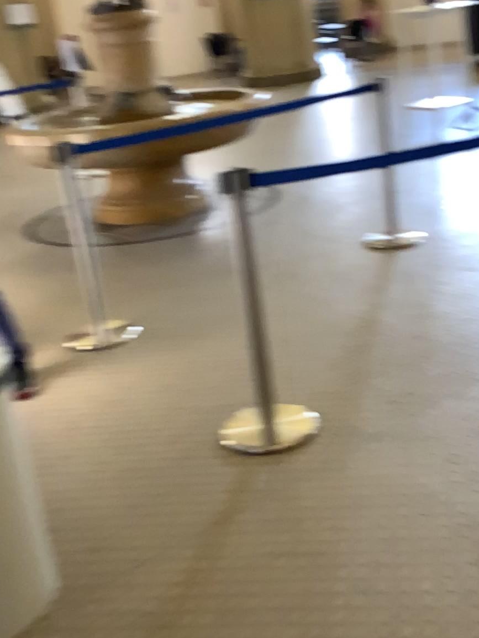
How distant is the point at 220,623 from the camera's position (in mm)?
2252

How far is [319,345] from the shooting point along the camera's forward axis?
381 centimetres

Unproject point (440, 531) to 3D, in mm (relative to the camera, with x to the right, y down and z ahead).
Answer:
(563, 597, 2471)

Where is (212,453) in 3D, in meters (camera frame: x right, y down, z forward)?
(-0.09, 0.47, 3.08)

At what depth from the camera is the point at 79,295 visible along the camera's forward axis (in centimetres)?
493

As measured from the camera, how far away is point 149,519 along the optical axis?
9.00 ft

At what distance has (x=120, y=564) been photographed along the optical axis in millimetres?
2543

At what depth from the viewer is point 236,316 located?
439 centimetres

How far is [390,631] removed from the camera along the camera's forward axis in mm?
2139

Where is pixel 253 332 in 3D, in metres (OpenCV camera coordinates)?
(0.05, 0.05, 2.89)

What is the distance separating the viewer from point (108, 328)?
434 centimetres

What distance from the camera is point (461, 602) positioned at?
7.20 feet
